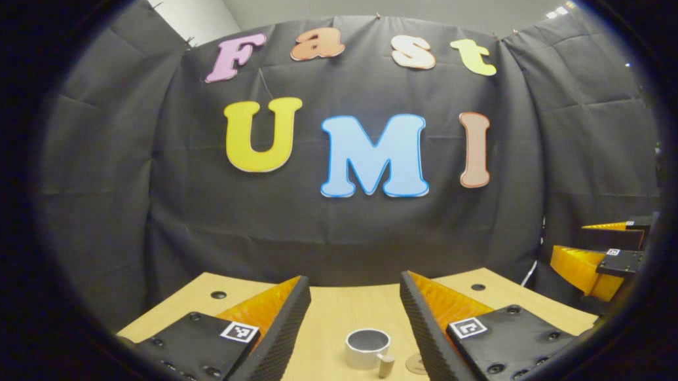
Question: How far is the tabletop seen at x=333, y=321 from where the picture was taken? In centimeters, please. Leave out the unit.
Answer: 43.8

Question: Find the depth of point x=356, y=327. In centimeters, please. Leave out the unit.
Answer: 40.7

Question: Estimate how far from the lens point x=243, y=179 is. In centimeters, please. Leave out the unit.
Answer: 61.0

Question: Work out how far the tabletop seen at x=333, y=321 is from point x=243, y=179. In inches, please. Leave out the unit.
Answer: 20.8

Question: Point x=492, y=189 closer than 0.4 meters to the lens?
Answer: No.

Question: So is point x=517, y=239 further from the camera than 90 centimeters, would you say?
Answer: No.

